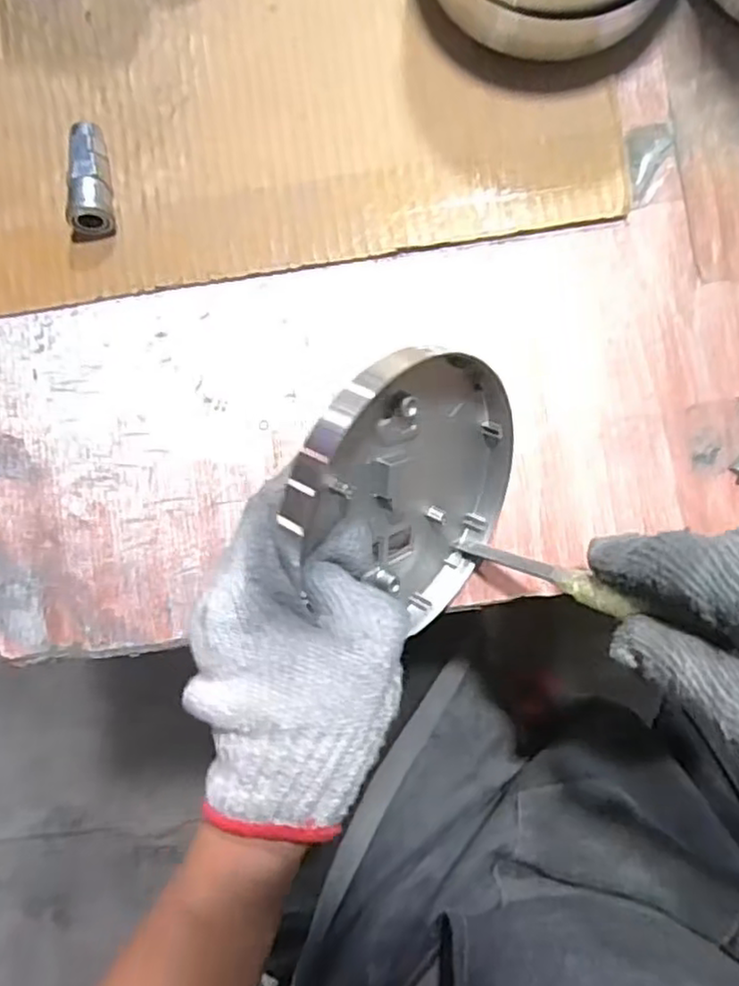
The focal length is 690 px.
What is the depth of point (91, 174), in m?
0.362
